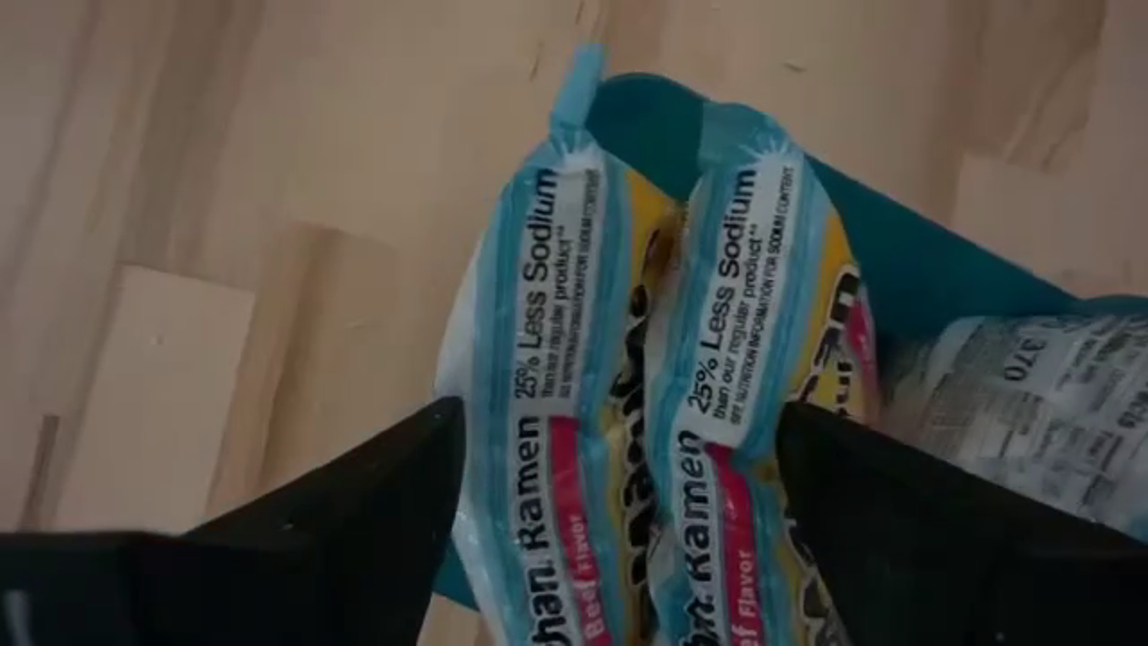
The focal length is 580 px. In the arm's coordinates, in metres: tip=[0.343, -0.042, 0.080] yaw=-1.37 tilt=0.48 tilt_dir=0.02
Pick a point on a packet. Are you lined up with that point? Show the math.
Packet: at (544, 343)
Going straight down, the gripper lands at: (631, 430)
Gap right in the image: about -0.017 m
Gap up in the image: about 0.016 m
Image right, in the arm's axes = (cos(yaw), sin(yaw)) = (cos(-1.37), sin(-1.37)) = (0.199, -0.980)
Image up, in the arm's axes = (-sin(yaw), cos(yaw)) = (0.980, 0.199)
Move = gap right * image right + gap up * image up = -0.017 * (0.199, -0.980) + 0.016 * (0.980, 0.199) = (0.012, 0.020) m
Goal = tip + move = (0.343, -0.042) + (0.012, 0.020) = (0.355, -0.022) m
Length of the move = sqrt(0.012^2 + 0.020^2) = 0.023 m
Lined up (within 0.02 m)? 0.023 >= 0.02, so no
